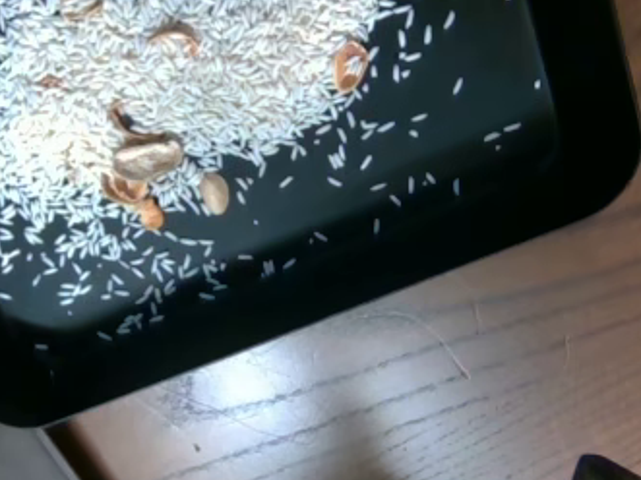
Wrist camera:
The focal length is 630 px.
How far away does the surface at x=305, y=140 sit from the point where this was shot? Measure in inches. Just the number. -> 10.0
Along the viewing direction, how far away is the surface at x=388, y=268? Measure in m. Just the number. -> 0.261
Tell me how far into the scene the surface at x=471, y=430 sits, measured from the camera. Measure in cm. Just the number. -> 31.2
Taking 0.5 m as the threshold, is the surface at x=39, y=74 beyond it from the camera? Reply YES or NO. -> NO
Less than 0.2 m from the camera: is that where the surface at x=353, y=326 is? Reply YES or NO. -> NO
